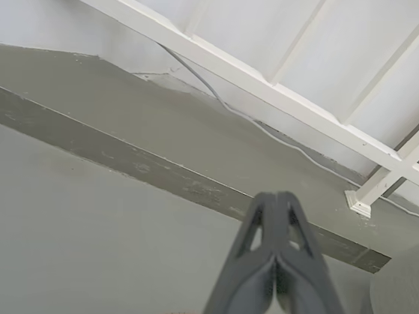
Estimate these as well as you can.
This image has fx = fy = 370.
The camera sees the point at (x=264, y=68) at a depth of 99.7 cm.
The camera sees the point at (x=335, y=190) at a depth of 94.7 cm.
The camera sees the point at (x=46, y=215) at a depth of 61.0 cm.
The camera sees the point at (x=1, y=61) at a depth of 70.9 cm.
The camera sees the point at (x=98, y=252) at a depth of 60.2 cm.
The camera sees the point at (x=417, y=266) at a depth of 57.7 cm.
